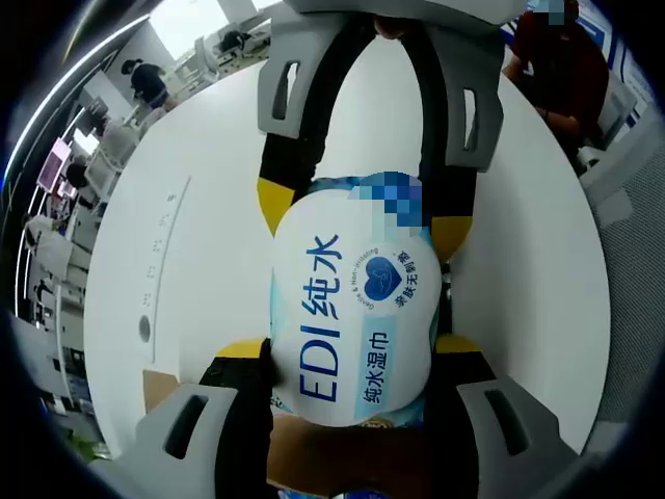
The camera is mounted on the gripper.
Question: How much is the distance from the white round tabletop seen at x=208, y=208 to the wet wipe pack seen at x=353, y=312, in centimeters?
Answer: 24.6cm

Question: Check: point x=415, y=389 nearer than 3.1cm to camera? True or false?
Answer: false

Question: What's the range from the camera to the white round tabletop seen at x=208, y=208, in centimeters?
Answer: 24.1cm

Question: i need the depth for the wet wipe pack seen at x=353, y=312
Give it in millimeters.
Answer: 83mm

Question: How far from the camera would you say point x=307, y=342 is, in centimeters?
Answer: 8.5cm

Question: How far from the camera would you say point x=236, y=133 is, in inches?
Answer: 11.5in

